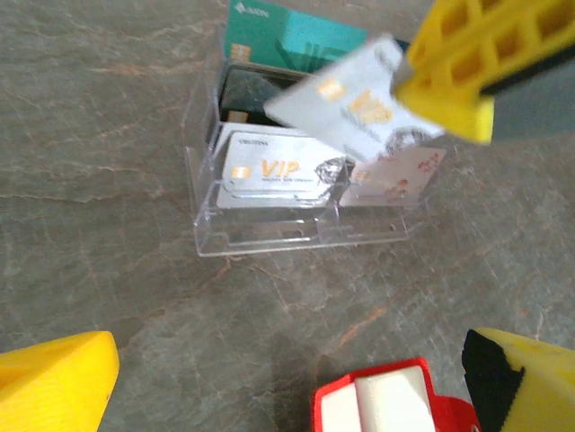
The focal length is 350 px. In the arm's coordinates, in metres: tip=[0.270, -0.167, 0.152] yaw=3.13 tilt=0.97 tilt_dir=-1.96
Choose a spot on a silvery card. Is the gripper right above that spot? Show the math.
Silvery card: pixel (349, 103)
Going straight down, the gripper lands at: (177, 363)
Gap right in the image ≈ 0.029 m
Gap up in the image ≈ 0.094 m
Image right, in the arm's axes = (cos(yaw), sin(yaw)) = (cos(3.13), sin(3.13)) = (-1.000, 0.012)
Image up, in the arm's axes = (-sin(yaw), cos(yaw)) = (-0.012, -1.000)
Move = gap right * image right + gap up * image up = 0.029 * (-1.000, 0.012) + 0.094 * (-0.012, -1.000) = (-0.030, -0.094) m
Goal = tip + move = (0.270, -0.167) + (-0.030, -0.094) = (0.240, -0.261) m
Distance to move = sqrt((-0.030)^2 + (-0.094)^2) = 0.099 m
Lined up (within 0.02 m)? 0.099 >= 0.02, so no
